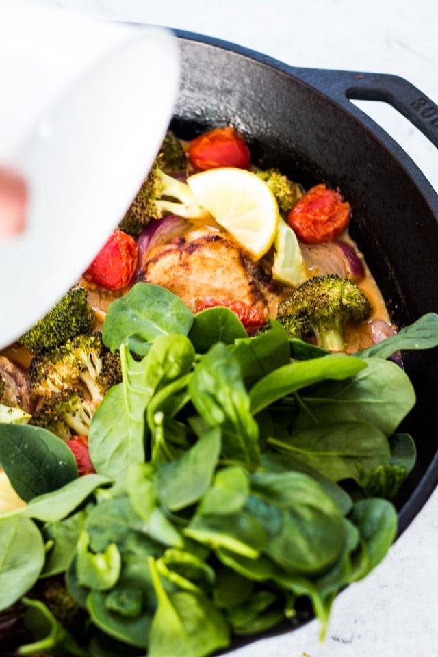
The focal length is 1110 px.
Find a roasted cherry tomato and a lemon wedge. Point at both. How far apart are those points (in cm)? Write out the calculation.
Roasted cherry tomato: at (238, 310), depth ≈ 52.4 cm
Lemon wedge: at (239, 205), depth ≈ 54.5 cm
Gap in the image plane ≈ 5.2 cm
Depth gap = 54.5 − 52.4 = 2.1 cm
Distance = √(gap in the image plane² + depth gap²) = √(5.2² + 2.1²) = 5.6 cm
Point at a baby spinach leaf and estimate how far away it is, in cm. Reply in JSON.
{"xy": [133, 402], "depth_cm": 43.8}
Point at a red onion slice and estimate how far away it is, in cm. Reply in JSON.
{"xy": [334, 260], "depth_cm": 56.0}
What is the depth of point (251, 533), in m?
0.38
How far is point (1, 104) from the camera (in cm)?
35.0
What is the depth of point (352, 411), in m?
0.44
